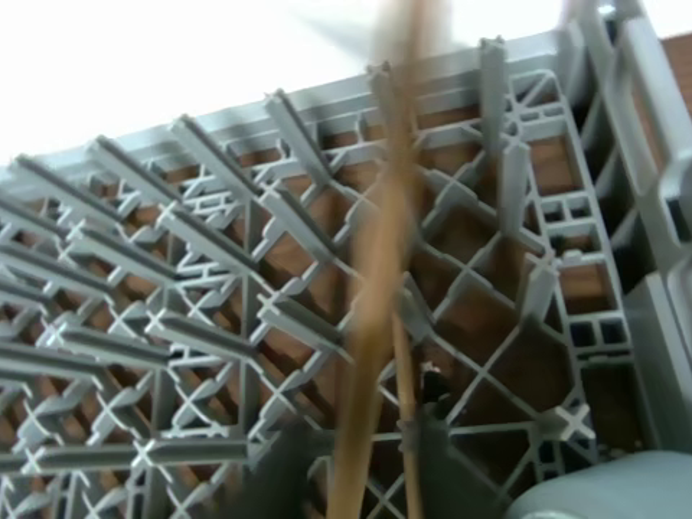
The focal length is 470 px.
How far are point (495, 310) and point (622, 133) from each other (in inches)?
4.04

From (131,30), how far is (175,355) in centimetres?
18.7

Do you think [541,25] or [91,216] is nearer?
[541,25]

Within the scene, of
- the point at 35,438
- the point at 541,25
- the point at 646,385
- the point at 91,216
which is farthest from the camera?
the point at 91,216

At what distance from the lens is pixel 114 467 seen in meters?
0.230

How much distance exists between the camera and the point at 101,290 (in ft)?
1.007

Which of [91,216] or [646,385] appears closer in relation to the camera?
[646,385]

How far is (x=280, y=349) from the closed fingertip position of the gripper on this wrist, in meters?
0.178

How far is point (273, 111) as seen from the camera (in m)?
0.234

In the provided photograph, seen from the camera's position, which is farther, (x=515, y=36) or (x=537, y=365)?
(x=515, y=36)

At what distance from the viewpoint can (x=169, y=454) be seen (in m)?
0.194

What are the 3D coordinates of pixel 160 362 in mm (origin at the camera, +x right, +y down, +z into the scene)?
(-108, 60, 276)

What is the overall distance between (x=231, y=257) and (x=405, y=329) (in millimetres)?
107

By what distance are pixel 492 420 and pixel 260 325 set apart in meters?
0.138

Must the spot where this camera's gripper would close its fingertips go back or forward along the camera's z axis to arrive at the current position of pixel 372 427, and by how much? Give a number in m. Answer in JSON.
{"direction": "forward", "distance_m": 0.136}

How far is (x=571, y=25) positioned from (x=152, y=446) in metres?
0.286

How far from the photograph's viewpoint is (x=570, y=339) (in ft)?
0.732

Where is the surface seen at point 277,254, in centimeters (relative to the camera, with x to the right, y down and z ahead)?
(-4.2, -0.3, 29.1)

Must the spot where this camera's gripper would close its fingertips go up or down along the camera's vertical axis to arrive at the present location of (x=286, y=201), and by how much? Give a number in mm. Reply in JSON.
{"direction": "up", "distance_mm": 61}

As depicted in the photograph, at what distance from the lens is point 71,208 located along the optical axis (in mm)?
311

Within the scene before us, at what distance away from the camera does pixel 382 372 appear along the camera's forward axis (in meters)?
0.237

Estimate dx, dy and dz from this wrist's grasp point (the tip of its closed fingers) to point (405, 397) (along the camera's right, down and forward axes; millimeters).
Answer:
(27, 34, 134)

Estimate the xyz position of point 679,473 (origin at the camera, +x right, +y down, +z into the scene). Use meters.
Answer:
(0.099, 0.063, 0.134)

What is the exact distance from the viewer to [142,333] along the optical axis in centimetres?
29.0

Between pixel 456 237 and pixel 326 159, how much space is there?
0.096 m

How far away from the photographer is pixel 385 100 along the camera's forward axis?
0.231 m

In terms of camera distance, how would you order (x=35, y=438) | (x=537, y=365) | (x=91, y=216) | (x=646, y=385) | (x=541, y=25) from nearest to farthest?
(x=646, y=385) < (x=537, y=365) < (x=541, y=25) < (x=35, y=438) < (x=91, y=216)
